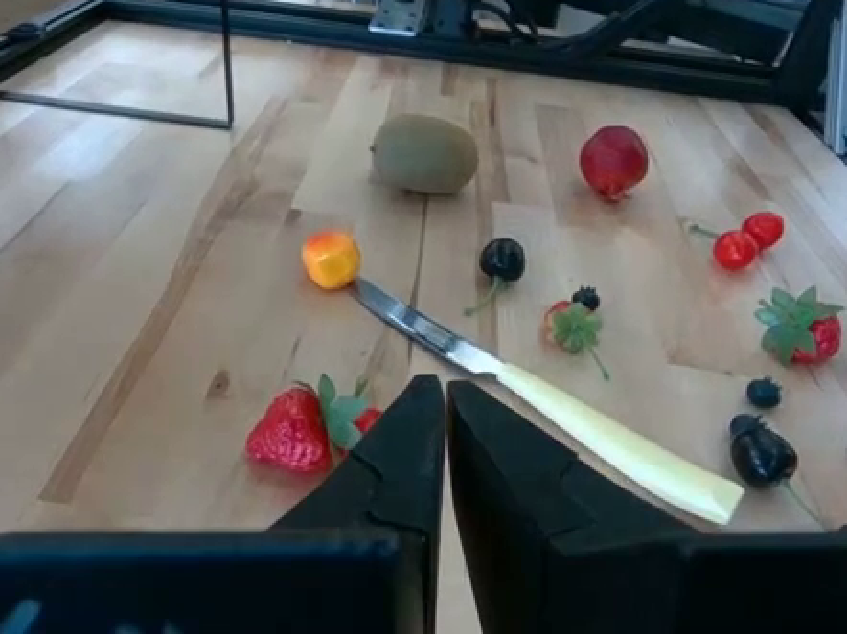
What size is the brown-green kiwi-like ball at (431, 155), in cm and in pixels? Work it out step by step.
Actual span ≈ 6.9 cm
Endpoints: (375, 144), (476, 164)
Span in pixels = sqrt((476 - 375)^2 + (164 - 144)^2) = 103 px
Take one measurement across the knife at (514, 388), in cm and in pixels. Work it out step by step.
Actual span ≈ 18.6 cm
Endpoints: (366, 307), (733, 510)
Span in pixels = sqrt((733 - 366)^2 + (510 - 307)^2) = 419 px
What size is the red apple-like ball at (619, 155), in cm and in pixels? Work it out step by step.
Actual span ≈ 4.6 cm
Endpoints: (588, 184), (639, 138)
Span in pixels = sqrt((639 - 588)^2 + (184 - 138)^2) = 69 px
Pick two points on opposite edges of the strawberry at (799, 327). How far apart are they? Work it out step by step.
Actual span ≈ 3.4 cm
Endpoints: (799, 297), (799, 362)
Span in pixels = 362 - 297 = 65 px
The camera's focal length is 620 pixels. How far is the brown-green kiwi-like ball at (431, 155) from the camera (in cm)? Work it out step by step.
Distance = focal length * actual span / span in pixels = 620 * 6.9 / 103 = 41.5 cm
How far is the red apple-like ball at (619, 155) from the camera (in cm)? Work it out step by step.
Distance = focal length * actual span / span in pixels = 620 * 4.6 / 69 = 41.3 cm
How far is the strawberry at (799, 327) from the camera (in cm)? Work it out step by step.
Distance = focal length * actual span / span in pixels = 620 * 3.4 / 65 = 32.4 cm
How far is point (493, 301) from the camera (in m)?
0.344
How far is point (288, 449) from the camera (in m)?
0.235
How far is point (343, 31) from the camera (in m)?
0.650
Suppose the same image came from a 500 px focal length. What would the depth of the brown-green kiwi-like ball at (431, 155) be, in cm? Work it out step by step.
Distance = focal length * actual span / span in pixels = 500 * 6.9 / 103 = 33.5 cm
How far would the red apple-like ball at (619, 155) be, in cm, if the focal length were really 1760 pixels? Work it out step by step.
Distance = focal length * actual span / span in pixels = 1760 * 4.6 / 69 = 117.3 cm
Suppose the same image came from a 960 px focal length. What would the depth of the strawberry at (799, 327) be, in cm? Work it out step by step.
Distance = focal length * actual span / span in pixels = 960 * 3.4 / 65 = 50.2 cm
